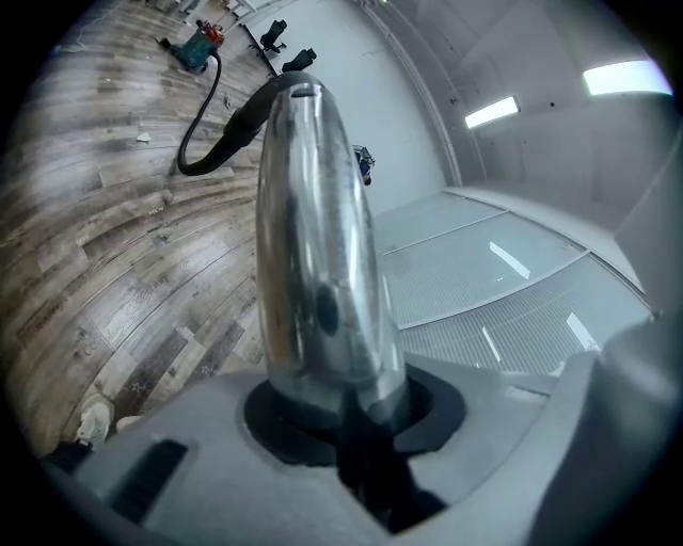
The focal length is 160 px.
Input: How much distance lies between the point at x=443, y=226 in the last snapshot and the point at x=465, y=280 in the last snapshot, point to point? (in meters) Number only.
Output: 1.11
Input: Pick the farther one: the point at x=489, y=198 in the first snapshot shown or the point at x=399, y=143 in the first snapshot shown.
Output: point at x=399, y=143 in the first snapshot shown
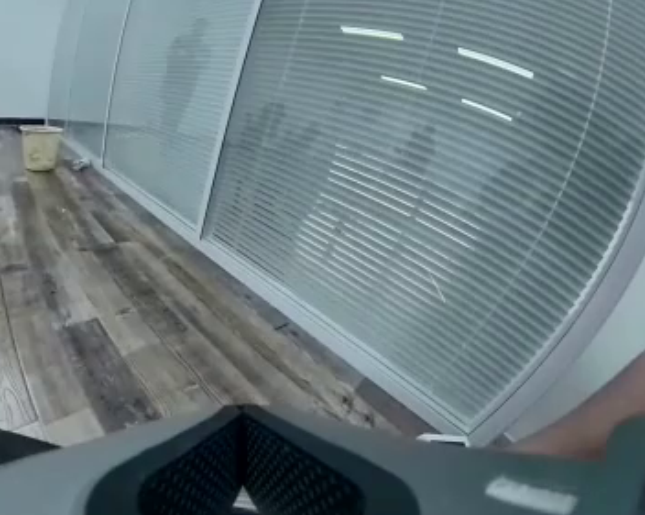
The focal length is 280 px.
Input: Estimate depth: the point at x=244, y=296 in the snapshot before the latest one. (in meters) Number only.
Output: 0.89
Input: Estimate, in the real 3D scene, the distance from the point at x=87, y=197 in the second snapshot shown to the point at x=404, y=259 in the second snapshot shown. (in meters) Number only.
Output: 1.40
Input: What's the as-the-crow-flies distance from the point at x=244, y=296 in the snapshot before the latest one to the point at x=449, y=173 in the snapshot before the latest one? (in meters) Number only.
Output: 4.61
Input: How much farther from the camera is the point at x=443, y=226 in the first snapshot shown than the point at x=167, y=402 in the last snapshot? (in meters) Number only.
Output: 1.44
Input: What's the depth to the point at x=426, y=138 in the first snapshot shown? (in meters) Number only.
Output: 2.85
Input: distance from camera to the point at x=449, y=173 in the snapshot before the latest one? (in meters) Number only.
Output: 3.17
